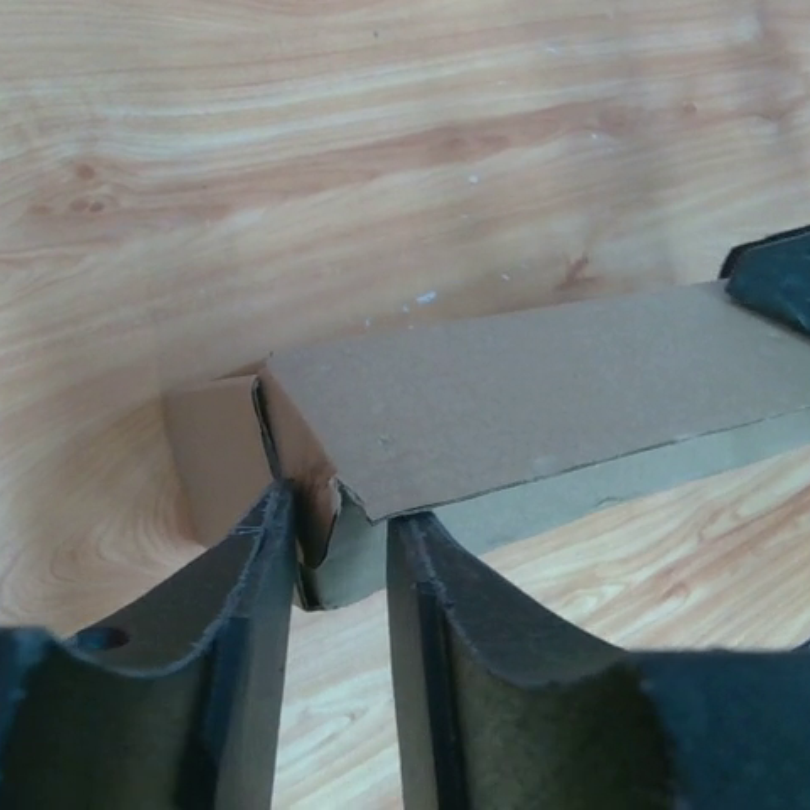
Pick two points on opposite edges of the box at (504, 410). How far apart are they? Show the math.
True size: about 17.1 cm
Opposite edges: (192, 520), (765, 319)
Size in the image = sqrt((765 - 192)^2 + (520 - 319)^2) = 607 px
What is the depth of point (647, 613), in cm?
30.8
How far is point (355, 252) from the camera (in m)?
0.26
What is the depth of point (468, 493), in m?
0.13
